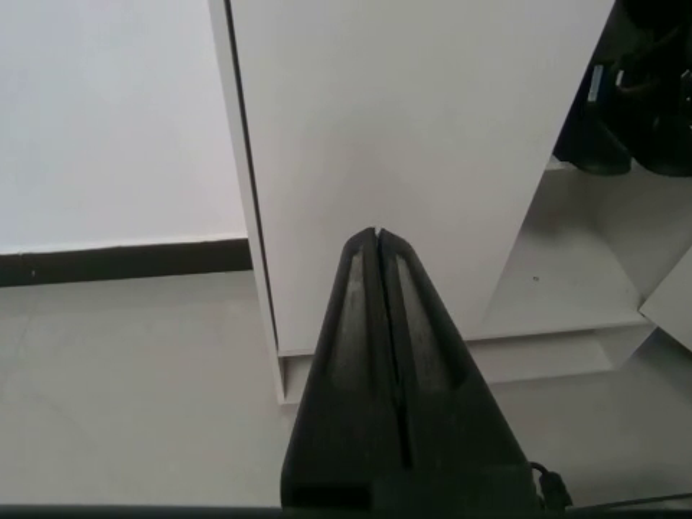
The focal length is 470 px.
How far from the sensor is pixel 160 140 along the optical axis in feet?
2.112

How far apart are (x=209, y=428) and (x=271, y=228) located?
0.377m

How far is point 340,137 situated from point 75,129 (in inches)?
17.69

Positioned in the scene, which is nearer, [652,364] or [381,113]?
[381,113]

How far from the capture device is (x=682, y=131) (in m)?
0.451

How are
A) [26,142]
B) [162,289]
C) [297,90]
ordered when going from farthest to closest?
[162,289]
[26,142]
[297,90]

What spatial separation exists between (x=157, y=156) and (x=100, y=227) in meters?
0.166

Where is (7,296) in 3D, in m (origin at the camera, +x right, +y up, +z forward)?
(-0.564, -0.061, 0.766)

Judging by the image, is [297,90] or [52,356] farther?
[52,356]

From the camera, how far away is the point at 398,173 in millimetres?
389

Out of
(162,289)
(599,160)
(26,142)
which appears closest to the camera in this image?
(599,160)

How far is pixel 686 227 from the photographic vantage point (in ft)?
1.881

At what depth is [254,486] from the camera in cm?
60.4

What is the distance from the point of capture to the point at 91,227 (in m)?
0.725

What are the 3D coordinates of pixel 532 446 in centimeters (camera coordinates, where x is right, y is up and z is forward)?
(26.2, -26.2, 65.5)

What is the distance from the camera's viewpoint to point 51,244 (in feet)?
2.415

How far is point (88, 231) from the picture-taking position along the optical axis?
2.393 ft

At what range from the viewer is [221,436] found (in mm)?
642

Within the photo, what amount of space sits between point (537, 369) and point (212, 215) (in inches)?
21.84

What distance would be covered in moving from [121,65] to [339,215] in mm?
371

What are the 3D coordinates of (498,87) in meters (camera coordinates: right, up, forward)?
(0.112, 0.127, 0.347)

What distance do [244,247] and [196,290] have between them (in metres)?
0.108

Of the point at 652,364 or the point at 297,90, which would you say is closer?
the point at 297,90
